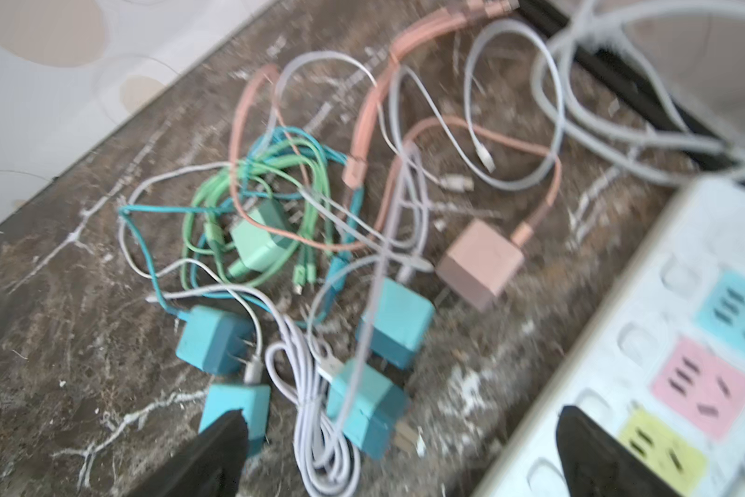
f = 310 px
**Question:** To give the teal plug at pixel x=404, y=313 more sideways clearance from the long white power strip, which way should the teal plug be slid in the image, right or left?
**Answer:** left

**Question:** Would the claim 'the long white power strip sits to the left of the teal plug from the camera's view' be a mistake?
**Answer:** yes

